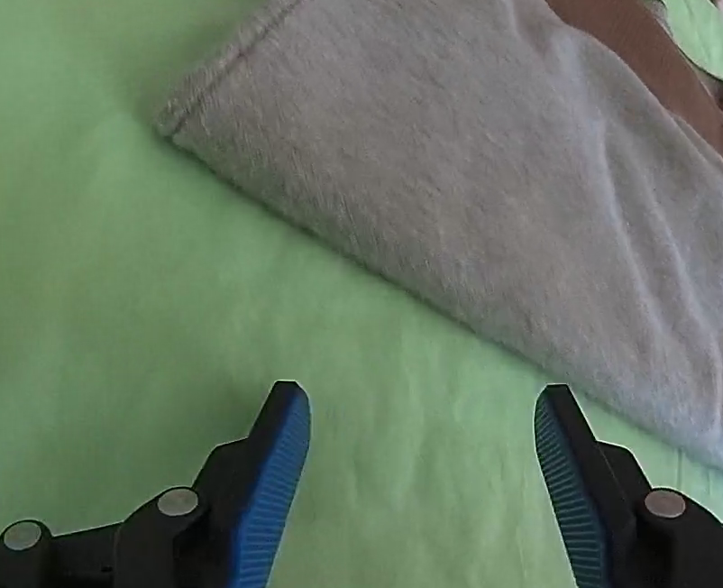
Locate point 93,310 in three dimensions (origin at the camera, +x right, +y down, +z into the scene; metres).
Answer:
(-0.061, 0.005, 0.115)

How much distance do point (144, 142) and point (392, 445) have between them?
0.101m

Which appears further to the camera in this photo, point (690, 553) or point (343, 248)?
point (343, 248)

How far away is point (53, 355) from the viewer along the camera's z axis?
10.8 centimetres

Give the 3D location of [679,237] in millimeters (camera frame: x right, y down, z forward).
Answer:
(150, -25, 233)

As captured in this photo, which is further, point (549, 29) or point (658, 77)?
point (658, 77)

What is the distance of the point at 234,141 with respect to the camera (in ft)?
0.460

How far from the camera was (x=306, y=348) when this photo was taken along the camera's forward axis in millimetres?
138

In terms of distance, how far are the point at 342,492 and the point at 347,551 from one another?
14 mm

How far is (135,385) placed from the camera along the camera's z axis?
115 millimetres

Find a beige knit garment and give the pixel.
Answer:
(506,188)

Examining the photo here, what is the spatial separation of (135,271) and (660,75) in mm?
326

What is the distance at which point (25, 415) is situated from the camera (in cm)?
10.1

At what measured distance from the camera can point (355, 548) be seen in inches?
4.84

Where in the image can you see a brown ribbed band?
[605,8]

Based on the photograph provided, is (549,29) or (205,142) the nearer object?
(205,142)

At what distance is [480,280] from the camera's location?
0.554ft

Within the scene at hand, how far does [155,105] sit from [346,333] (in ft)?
0.269

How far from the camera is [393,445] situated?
13.9cm
